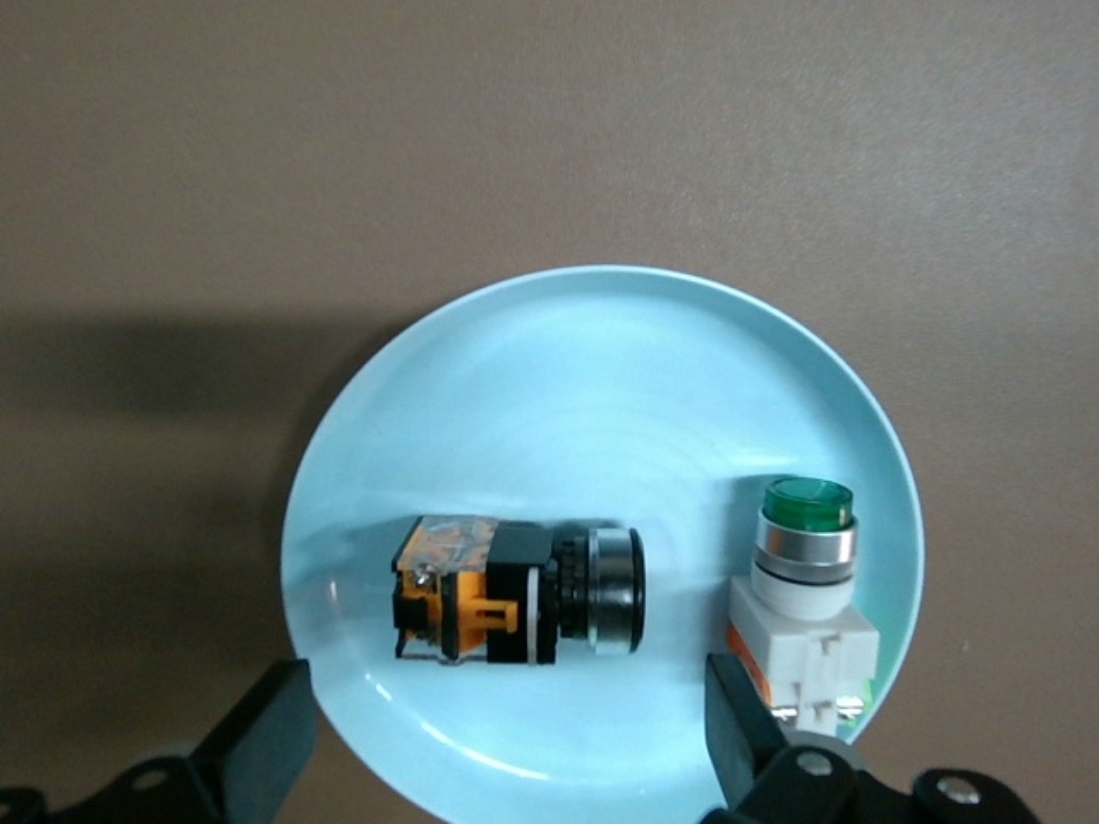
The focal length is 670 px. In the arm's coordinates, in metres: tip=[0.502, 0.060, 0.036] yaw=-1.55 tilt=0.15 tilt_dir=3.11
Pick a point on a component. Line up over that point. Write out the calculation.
Component: pixel (490, 587)
Going straight down, the gripper lands at: (516, 642)
Error right in the image: about -0.006 m
Error up in the image: about 0.015 m
Image right, in the arm's axes = (cos(yaw), sin(yaw)) = (cos(-1.55), sin(-1.55)) = (0.021, -1.000)
Image up, in the arm's axes = (-sin(yaw), cos(yaw)) = (1.000, 0.021)
Move = error right * image right + error up * image up = -0.006 * (0.021, -1.000) + 0.015 * (1.000, 0.021) = (0.015, 0.006) m
New position = tip + move = (0.502, 0.060) + (0.015, 0.006) = (0.517, 0.066) m
Distance to move = sqrt(0.015^2 + 0.006^2) = 0.016 m
Lined up before moving (within 0.02 m)? 0.016 < 0.02, so yes
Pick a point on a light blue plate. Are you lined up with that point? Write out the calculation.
Light blue plate: pixel (643, 399)
Going straight down, the gripper lands at: (516, 642)
Error right in the image: about 0.037 m
Error up in the image: about 0.058 m
Image right, in the arm's axes = (cos(yaw), sin(yaw)) = (cos(-1.55), sin(-1.55)) = (0.021, -1.000)
Image up, in the arm's axes = (-sin(yaw), cos(yaw)) = (1.000, 0.021)
Move = error right * image right + error up * image up = 0.037 * (0.021, -1.000) + 0.058 * (1.000, 0.021) = (0.059, -0.036) m
New position = tip + move = (0.502, 0.060) + (0.059, -0.036) = (0.561, 0.024) m
Distance to move = sqrt(0.059^2 + (-0.036)^2) = 0.069 m
Lined up (within 0.02 m)? 0.069 >= 0.02, so no
